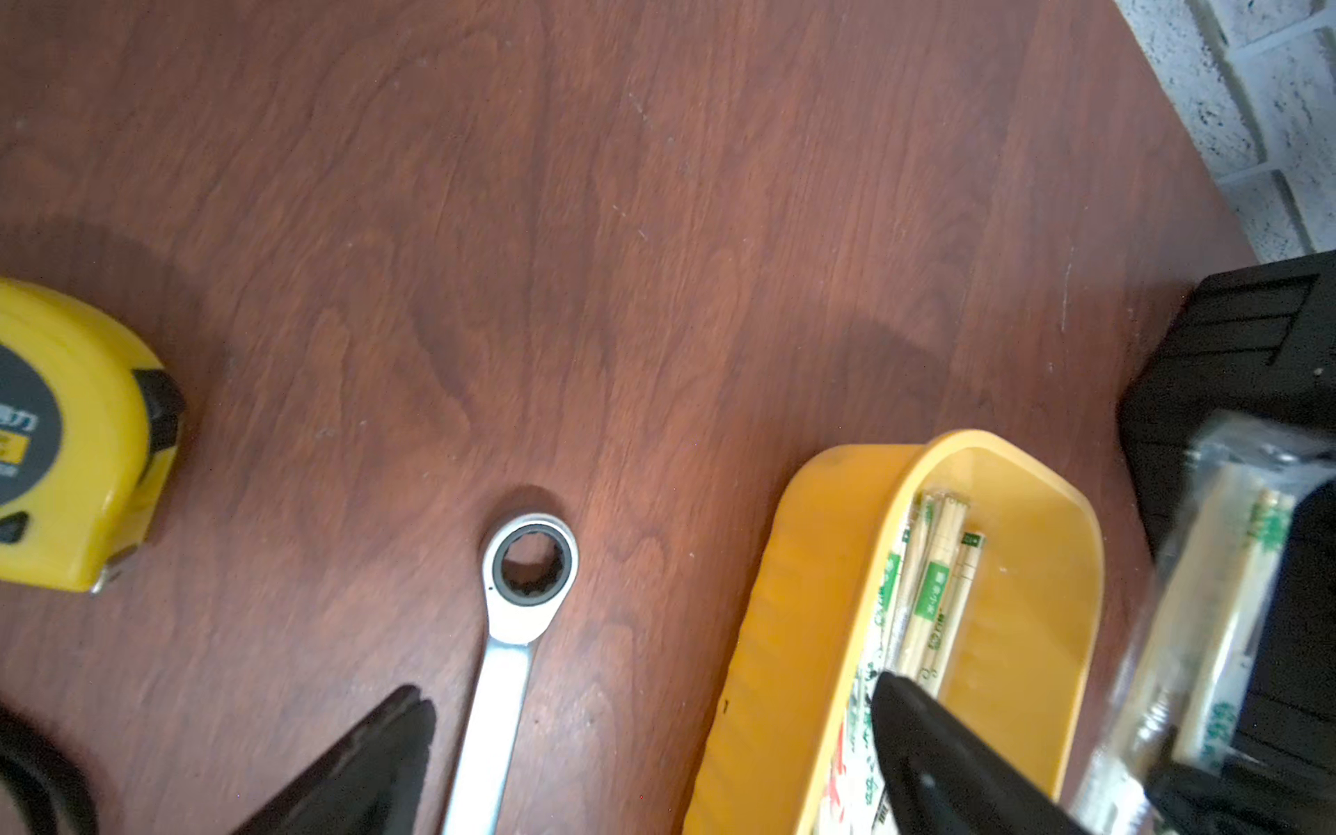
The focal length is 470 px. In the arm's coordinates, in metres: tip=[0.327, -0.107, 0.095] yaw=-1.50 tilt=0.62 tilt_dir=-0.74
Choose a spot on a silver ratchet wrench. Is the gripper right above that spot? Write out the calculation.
Silver ratchet wrench: at (513, 600)
Where the gripper would land: (565, 572)
Error right in the picture ≈ -0.017 m
Error up in the picture ≈ -0.006 m
Picture right, in the arm's axes = (cos(yaw), sin(yaw)) = (cos(-1.50), sin(-1.50)) = (0.071, -0.997)
Picture up, in the arm's axes = (-sin(yaw), cos(yaw)) = (0.997, 0.071)
Move = error right × picture right + error up × picture up = -0.017 × (0.071, -0.997) + (-0.006) × (0.997, 0.071) = (-0.007, 0.017) m
New position = tip + move = (0.327, -0.107) + (-0.007, 0.017) = (0.320, -0.090) m
Distance to move = √((-0.007)² + 0.017²) = 0.018 m
Lined up (within 0.02 m)? 0.018 < 0.02, so yes
